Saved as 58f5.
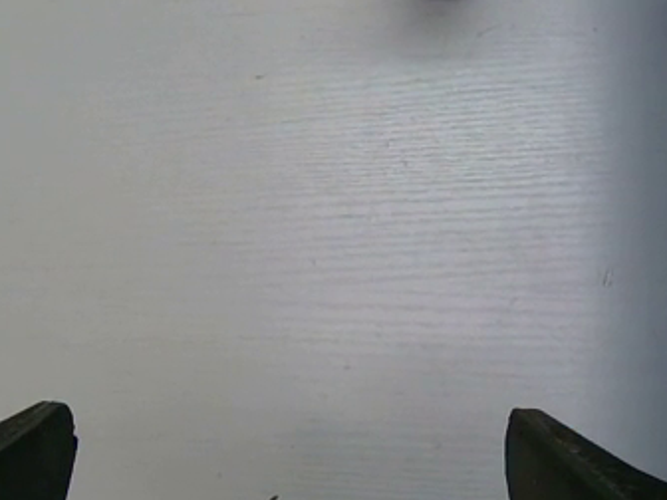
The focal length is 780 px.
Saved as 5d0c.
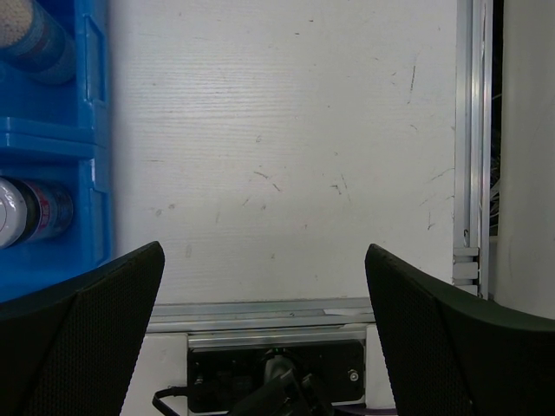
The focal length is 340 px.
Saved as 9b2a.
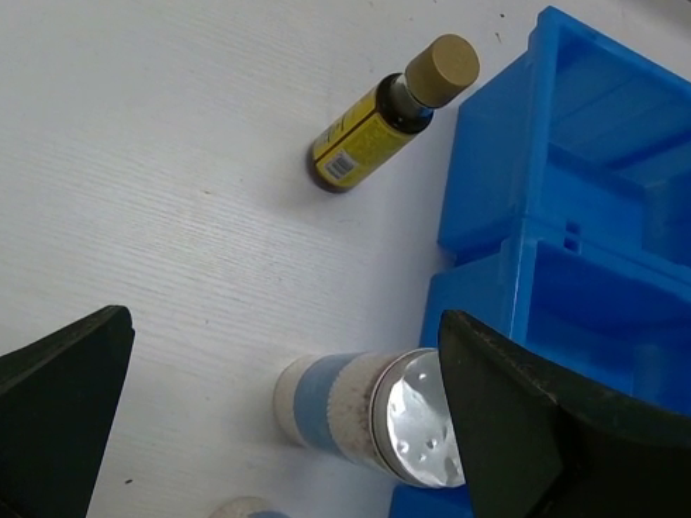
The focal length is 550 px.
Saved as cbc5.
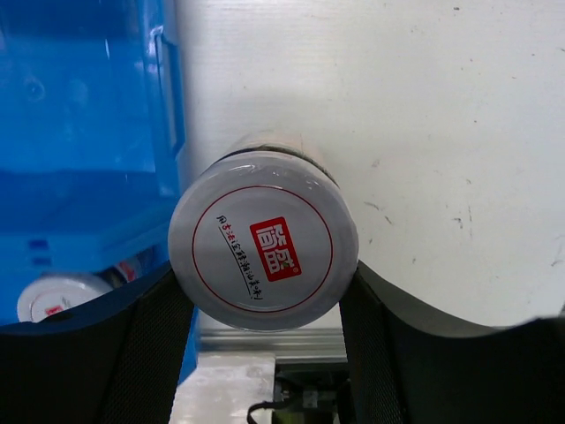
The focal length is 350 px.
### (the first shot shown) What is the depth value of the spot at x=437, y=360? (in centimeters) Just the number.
32.7

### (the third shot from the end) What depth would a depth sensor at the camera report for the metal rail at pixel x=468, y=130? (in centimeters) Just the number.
42.6

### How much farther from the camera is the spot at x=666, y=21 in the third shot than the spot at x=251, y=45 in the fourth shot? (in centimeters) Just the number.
35.3

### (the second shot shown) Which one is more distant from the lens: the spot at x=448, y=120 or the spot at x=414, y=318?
spot at x=448, y=120

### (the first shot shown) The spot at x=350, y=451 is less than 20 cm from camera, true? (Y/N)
N

